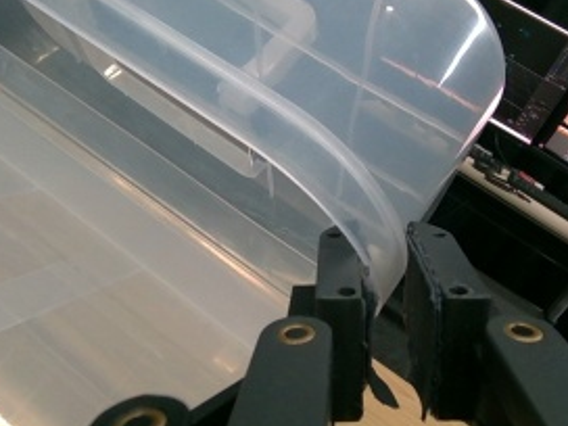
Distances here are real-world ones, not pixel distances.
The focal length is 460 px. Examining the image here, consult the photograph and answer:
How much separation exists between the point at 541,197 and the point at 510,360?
1404mm

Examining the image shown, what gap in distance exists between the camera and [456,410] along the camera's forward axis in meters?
0.075

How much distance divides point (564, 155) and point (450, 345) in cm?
160.0

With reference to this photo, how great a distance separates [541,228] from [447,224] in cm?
89.3

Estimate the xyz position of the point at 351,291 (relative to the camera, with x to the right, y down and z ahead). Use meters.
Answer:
(0.012, 0.014, 0.080)

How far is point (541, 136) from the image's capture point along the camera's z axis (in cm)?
140.8

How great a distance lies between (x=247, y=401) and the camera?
0.056 m

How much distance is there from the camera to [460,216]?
5.947 feet

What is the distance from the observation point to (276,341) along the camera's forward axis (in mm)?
69

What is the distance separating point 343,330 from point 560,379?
0.113 feet

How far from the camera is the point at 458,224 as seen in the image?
1.828 m

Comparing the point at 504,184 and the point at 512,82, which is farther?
the point at 512,82

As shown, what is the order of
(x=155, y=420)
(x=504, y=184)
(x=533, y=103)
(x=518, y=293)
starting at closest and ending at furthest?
(x=155, y=420), (x=504, y=184), (x=533, y=103), (x=518, y=293)

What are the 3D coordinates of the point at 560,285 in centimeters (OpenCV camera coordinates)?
(114.7, 29.9, 173.8)

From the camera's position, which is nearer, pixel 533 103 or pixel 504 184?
pixel 504 184

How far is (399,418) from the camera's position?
0.394m

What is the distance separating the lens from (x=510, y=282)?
1.808m
